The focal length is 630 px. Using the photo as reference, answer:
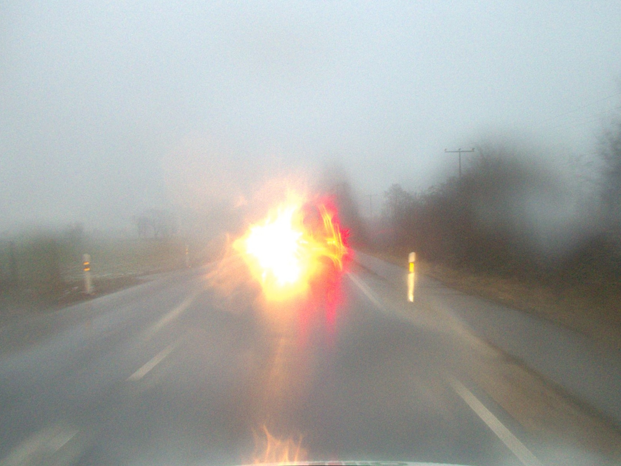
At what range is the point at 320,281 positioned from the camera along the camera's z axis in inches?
956

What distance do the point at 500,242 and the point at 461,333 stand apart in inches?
610

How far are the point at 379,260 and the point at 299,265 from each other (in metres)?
10.1

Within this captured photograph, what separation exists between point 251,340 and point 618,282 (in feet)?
27.8

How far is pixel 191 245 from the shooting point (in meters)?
31.9

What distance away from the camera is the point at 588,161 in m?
16.7

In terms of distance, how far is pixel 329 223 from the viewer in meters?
24.3

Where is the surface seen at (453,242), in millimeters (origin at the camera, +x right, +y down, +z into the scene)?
(6508, 436, 28299)

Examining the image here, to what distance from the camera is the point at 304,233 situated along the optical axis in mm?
24409

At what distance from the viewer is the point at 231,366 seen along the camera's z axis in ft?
24.1

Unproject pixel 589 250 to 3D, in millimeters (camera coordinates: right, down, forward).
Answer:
(7319, 432, 16265)

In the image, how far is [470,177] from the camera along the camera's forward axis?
117 feet

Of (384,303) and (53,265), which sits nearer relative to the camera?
(384,303)

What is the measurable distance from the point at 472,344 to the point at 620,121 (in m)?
12.0

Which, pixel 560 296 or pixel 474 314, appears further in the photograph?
pixel 560 296

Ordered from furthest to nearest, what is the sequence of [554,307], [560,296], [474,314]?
[560,296] → [554,307] → [474,314]

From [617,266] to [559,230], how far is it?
4756 millimetres

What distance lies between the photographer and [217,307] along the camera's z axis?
12944 mm

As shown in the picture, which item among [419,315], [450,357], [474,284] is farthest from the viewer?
[474,284]

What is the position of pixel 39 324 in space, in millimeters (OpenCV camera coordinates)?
(-5061, 1627, 11838)

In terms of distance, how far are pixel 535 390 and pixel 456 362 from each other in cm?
99

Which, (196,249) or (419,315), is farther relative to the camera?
(196,249)

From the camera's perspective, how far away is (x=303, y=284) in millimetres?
24429
